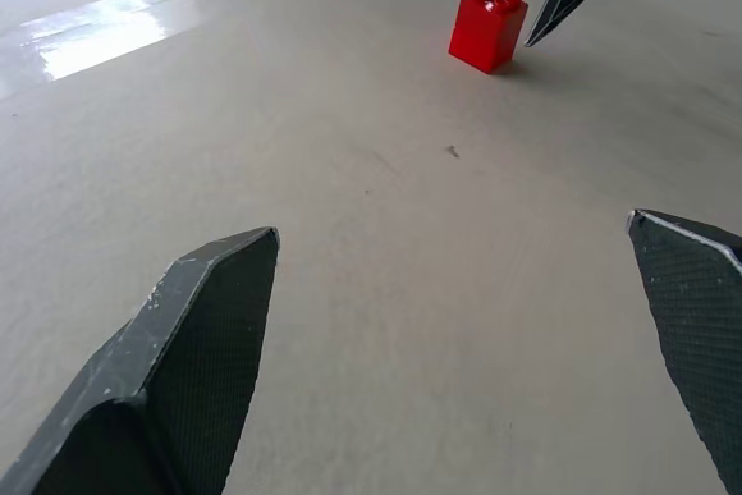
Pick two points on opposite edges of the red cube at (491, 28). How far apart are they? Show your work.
True size ≈ 3.9 cm
Endpoints: (456, 17), (518, 37)
Size in pixels = √((518 - 456)² + (37 - 17)²) = 65 px
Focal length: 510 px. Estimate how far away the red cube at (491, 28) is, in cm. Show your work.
Depth = focal length · true size / size in pixels = 510 · 3.9 / 65 = 30.6 cm
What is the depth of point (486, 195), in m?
0.227
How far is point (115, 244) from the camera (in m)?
0.178
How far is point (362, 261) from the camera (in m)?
0.191
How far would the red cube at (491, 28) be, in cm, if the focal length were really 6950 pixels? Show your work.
Depth = focal length · true size / size in pixels = 6950 · 3.9 / 65 = 417.0 cm
